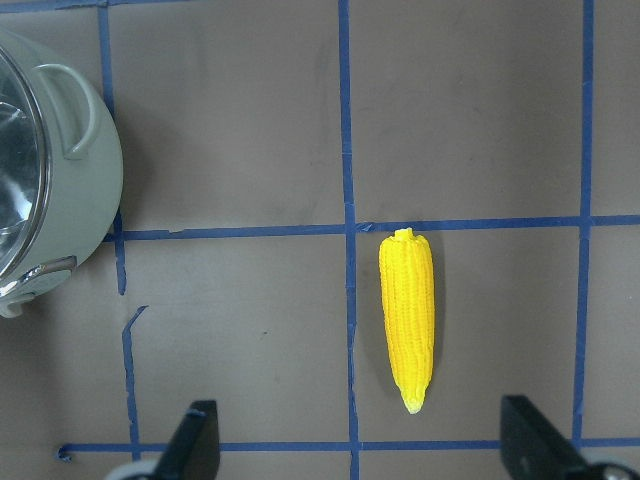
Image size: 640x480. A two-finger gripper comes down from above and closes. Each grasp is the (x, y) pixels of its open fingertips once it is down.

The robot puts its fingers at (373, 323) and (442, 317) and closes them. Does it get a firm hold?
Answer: Yes

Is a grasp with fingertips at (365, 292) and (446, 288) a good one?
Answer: Yes

